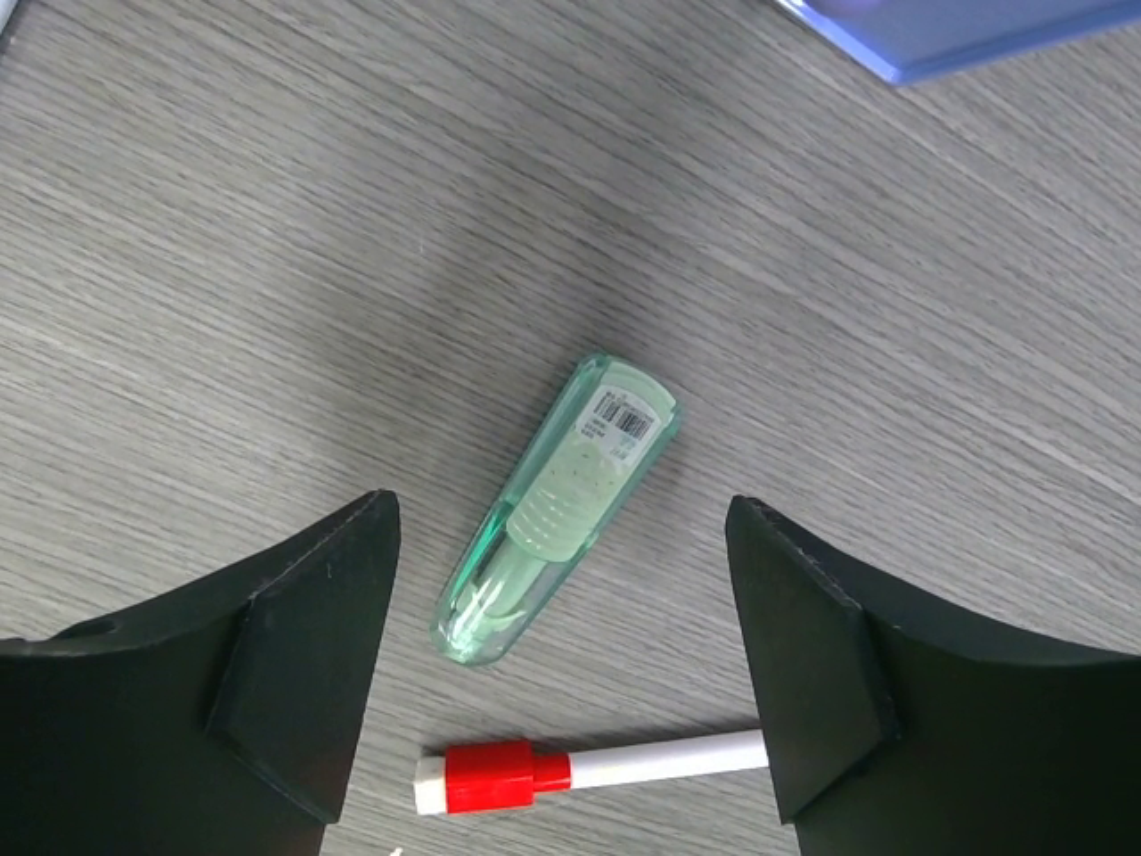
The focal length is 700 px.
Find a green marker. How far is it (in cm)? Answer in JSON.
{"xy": [612, 419], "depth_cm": 15.7}
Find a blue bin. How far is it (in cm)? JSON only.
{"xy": [910, 40], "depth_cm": 14.2}
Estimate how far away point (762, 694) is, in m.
0.123
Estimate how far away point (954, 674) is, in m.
0.061
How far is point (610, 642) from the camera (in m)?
0.189
